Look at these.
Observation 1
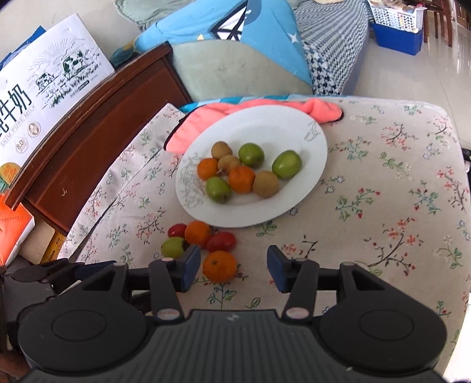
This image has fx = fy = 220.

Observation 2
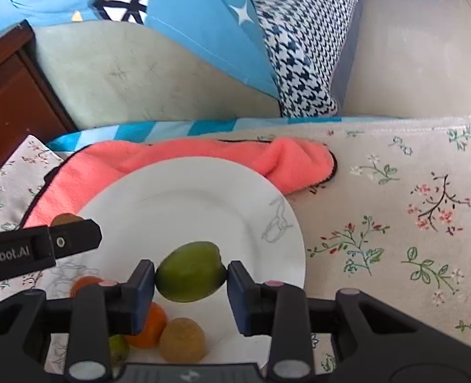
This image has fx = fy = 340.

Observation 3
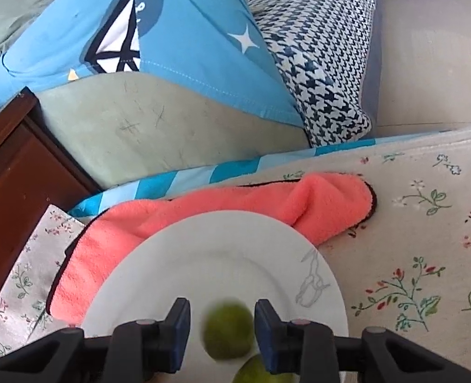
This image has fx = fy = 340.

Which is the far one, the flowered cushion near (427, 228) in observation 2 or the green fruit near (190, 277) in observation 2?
the flowered cushion
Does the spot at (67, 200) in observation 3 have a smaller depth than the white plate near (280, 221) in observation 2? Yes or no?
no
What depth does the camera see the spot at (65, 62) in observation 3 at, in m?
0.316 m
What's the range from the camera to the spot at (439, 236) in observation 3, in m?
0.186 m
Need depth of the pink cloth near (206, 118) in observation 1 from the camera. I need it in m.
0.362 m
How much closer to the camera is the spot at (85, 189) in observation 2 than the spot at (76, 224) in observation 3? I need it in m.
0.095 m
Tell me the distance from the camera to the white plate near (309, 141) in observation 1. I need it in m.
0.249 m
